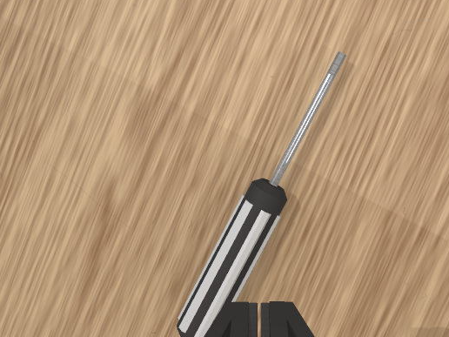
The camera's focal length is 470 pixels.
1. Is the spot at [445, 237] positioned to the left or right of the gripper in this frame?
right
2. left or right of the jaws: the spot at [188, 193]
left
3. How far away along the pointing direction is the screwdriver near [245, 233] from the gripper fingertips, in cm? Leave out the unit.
8.9
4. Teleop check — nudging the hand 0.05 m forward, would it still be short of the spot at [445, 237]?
Yes.
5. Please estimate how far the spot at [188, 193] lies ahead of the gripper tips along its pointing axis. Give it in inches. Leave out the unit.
4.4
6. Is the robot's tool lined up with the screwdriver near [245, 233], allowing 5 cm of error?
Yes.
